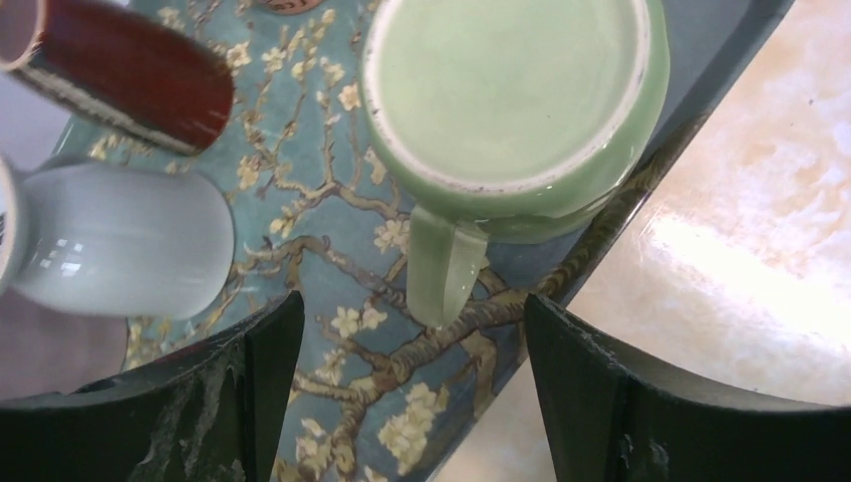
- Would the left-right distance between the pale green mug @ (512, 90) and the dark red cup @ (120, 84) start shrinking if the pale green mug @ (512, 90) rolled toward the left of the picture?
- Yes
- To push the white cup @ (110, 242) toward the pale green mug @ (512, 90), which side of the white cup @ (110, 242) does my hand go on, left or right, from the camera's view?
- Left
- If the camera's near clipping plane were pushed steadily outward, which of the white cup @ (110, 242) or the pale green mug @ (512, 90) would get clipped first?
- The pale green mug
